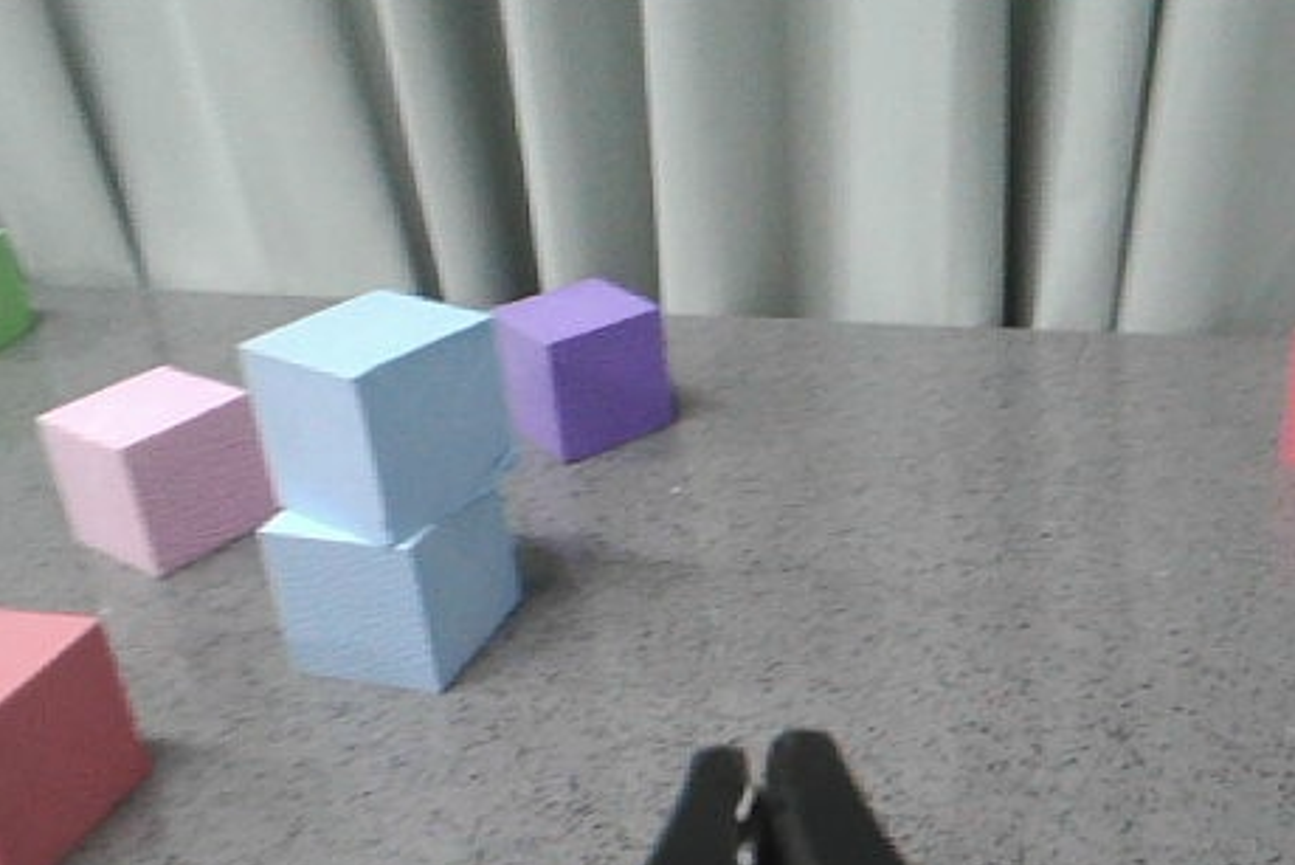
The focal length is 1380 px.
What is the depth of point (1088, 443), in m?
0.61
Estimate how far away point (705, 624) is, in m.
0.51
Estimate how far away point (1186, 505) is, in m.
0.56
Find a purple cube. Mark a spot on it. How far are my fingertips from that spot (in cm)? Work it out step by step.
Where the fingertips would meet: pixel (787, 847), depth ≈ 11.7 cm
Purple cube: pixel (581, 350), depth ≈ 61.6 cm
Ahead = object depth - fingertip depth = 61.6 - 11.7 = 49.9 cm
Right of the fingertips ≈ -7.9 cm
Down from the fingertips ≈ -8.3 cm
Total distance = √(ahead² + right² + down²) = √(49.9² + (-7.9)² + (-8.3)²) = 51.2 cm
